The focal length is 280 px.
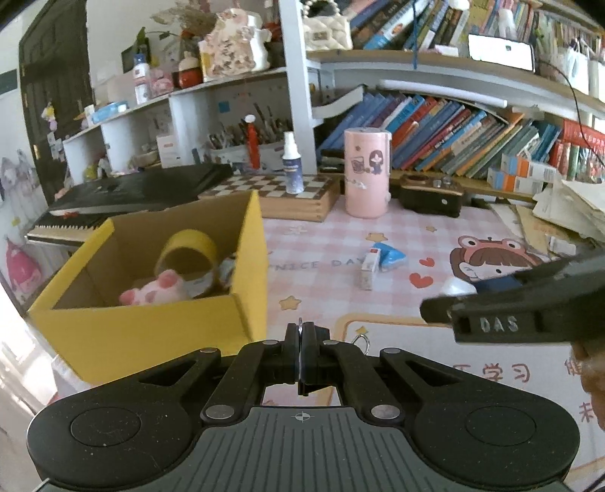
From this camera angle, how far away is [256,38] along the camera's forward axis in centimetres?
49.0

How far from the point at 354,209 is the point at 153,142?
3.289ft

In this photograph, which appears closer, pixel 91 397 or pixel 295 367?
pixel 91 397

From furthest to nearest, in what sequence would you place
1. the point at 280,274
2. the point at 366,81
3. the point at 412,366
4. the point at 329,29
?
the point at 366,81
the point at 329,29
the point at 280,274
the point at 412,366

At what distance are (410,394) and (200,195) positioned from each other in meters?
0.629

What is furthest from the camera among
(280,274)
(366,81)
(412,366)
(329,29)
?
(366,81)

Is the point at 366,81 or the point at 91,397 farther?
the point at 366,81

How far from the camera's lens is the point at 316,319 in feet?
1.083

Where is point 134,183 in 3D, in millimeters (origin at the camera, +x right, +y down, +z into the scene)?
(-539, -244, 758)

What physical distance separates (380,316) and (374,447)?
28.8 cm

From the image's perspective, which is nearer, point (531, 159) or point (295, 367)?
point (295, 367)

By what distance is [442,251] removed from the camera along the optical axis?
16.70 inches

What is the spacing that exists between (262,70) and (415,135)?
1.312ft

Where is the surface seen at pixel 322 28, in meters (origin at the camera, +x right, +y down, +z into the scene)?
(0.039, -0.500, 0.456)

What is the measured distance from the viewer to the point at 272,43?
531 mm

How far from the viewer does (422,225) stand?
1.641ft

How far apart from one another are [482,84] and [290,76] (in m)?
0.502

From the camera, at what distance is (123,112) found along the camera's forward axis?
2.479 ft

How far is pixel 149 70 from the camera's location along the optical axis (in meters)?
0.687

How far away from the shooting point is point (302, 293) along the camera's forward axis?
37.1cm

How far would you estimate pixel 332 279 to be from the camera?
0.391 m

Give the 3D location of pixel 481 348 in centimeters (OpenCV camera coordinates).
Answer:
(19.9, 9.9, 26.0)

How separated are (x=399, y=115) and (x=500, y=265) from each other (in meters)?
0.419
